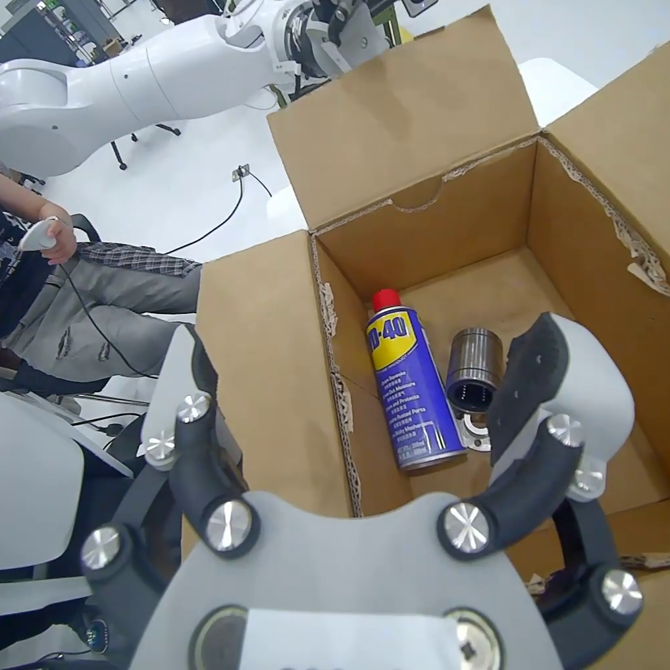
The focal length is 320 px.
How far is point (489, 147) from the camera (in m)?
0.280
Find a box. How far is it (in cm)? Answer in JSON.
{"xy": [644, 217], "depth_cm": 19.6}
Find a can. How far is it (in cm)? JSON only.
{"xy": [418, 412], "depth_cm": 28.7}
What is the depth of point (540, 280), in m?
0.365
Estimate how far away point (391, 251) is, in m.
0.360
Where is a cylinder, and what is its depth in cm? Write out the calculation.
Position in the image: (476, 357)
Edges: (469, 412), (482, 328)
Span in pixels = √((482 − 469)² + (412 − 328)²) = 85 px
Real span ≈ 8.4 cm
Depth = focal length × real span ÷ span in pixels = 320 × 8.4 ÷ 85 = 31.6 cm
